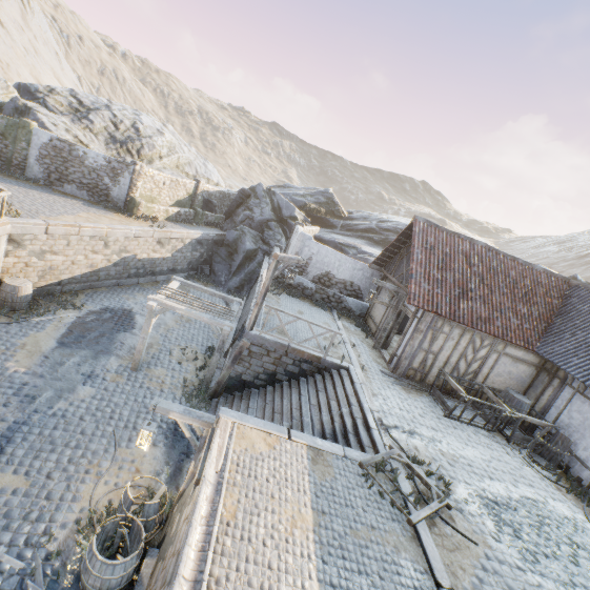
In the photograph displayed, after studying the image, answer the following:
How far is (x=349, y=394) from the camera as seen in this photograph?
11044 millimetres

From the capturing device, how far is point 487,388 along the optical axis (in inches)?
525

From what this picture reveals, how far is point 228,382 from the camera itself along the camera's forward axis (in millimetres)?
12740

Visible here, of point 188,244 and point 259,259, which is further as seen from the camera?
point 259,259

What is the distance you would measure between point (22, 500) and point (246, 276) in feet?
60.4

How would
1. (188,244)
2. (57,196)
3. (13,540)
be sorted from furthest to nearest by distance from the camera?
(188,244) > (57,196) > (13,540)

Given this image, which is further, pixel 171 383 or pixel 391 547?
pixel 171 383

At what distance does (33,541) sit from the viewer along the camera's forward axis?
22.8 feet

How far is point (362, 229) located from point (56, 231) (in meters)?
24.4

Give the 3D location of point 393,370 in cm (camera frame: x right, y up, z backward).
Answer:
(391, -297, -1360)

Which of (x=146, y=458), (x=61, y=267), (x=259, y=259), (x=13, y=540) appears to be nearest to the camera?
(x=13, y=540)

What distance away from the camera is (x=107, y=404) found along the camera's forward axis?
10886mm

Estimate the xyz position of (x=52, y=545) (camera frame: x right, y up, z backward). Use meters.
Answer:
(-5.02, -5.15, -7.03)

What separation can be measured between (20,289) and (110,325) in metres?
3.59

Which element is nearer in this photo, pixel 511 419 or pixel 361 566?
pixel 361 566

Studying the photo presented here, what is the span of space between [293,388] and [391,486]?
16.7ft

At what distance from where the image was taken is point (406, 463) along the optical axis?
8402 mm

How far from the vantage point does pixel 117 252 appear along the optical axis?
58.3ft

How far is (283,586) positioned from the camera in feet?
16.2

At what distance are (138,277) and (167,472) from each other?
13502mm

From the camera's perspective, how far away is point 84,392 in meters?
10.9

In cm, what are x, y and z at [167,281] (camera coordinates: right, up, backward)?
(-847, 95, -2211)

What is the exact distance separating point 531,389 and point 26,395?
17.8 metres
